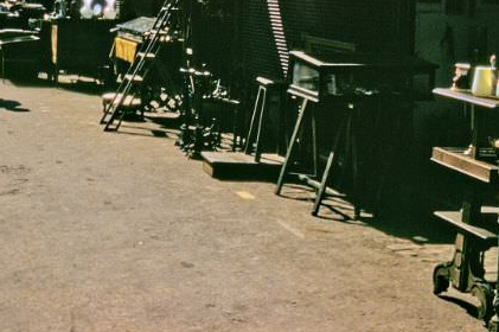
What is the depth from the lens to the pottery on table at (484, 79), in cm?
606.6
